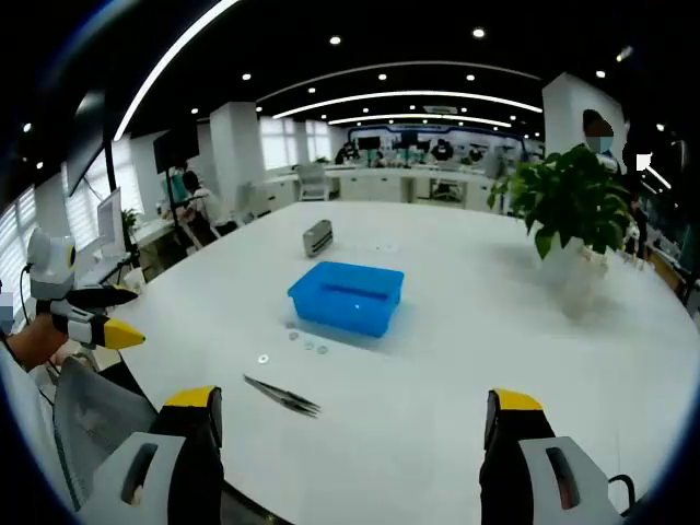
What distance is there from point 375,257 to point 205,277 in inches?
18.32

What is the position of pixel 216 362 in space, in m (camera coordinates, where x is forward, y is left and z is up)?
(0.297, 0.210, -0.127)

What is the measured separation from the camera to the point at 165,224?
5.132 ft

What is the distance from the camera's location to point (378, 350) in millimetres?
311

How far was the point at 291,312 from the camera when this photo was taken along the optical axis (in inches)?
15.72

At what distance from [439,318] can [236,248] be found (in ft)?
2.17

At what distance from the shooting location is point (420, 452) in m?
0.18

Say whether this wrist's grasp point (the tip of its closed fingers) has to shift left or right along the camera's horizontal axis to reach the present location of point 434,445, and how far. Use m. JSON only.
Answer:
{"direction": "right", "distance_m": 0.081}

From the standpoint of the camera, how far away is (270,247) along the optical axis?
678mm

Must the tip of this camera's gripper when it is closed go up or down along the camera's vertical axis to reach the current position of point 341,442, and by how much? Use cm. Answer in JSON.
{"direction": "down", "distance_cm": 10.8}

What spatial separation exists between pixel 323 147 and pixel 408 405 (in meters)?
6.84

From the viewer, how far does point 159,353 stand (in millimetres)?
301

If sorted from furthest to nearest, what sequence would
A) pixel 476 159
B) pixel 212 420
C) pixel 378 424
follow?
pixel 476 159 → pixel 378 424 → pixel 212 420

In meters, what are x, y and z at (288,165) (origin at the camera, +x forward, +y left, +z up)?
(5.384, 1.684, 3.000)

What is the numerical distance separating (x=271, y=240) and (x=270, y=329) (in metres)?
0.45

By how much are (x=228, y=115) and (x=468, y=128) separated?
5.09 meters

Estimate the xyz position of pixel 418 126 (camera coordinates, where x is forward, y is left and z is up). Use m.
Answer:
(4.664, -1.634, 3.820)

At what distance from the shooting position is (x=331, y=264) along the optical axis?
43.8 cm

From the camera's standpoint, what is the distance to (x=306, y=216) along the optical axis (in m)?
0.96

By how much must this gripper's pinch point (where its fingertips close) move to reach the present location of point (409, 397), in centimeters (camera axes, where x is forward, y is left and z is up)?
(11.7, -6.3, -7.6)

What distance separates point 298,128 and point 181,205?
5.17 m

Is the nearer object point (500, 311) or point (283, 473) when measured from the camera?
point (283, 473)

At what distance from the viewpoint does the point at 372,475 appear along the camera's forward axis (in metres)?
0.16

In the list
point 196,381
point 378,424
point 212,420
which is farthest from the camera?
point 196,381

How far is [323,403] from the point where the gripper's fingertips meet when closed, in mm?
149

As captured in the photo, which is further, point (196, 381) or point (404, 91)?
point (404, 91)

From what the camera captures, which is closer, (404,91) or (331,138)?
(404,91)
